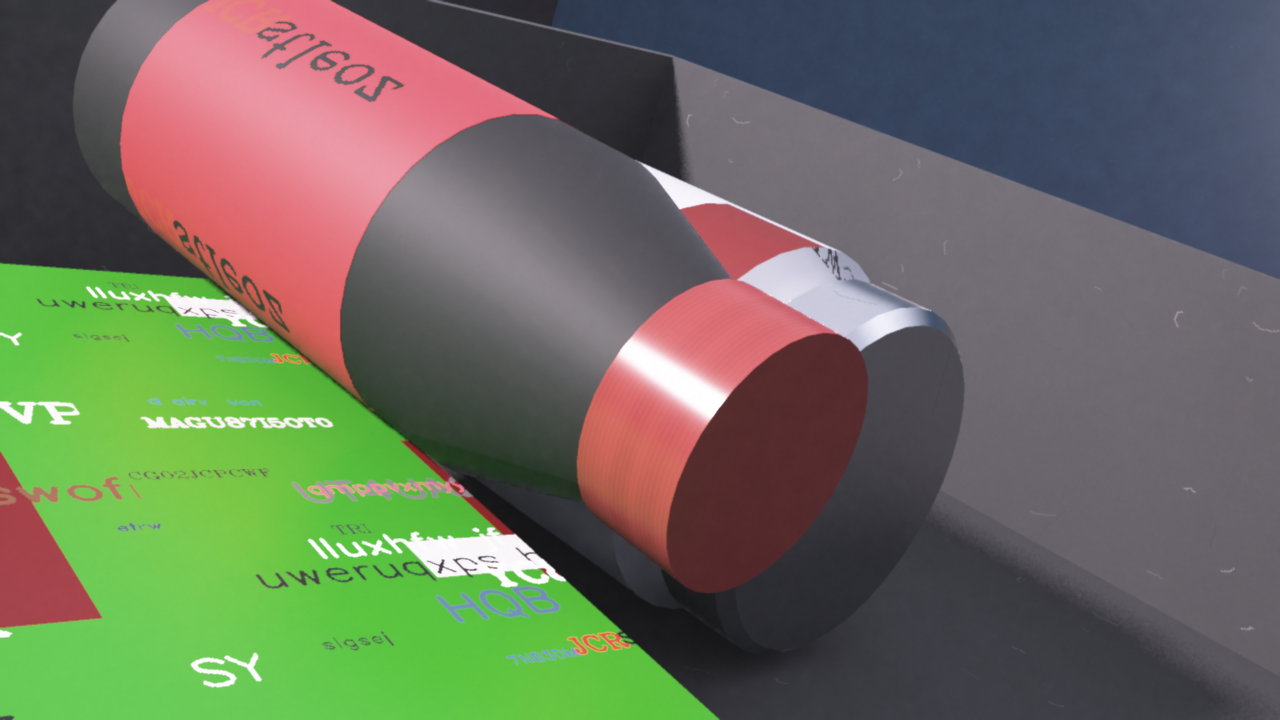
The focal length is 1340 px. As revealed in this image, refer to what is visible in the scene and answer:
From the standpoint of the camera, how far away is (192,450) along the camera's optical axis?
0.454 ft

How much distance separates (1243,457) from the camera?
0.270 metres

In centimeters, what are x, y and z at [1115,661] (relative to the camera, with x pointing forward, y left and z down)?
(24.9, -8.8, 5.6)

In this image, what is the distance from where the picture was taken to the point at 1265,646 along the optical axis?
0.878 feet

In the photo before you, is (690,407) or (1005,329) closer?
(690,407)

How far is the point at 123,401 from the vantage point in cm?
14.5

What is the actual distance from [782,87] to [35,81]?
390.5cm

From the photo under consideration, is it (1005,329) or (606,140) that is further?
(606,140)

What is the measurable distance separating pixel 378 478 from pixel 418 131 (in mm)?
39

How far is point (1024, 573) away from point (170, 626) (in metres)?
0.209

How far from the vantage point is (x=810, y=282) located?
0.645 ft

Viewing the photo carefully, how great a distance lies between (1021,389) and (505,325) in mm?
192

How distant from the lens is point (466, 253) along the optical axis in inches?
5.46

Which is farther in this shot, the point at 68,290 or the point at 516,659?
the point at 68,290

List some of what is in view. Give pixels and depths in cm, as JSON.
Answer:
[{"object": "bottle", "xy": [475, 273], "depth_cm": 13.8}]

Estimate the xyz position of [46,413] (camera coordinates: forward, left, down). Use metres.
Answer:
(0.137, 0.061, 0.005)

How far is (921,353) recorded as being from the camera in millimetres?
195

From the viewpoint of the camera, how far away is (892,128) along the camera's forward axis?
151.00 inches
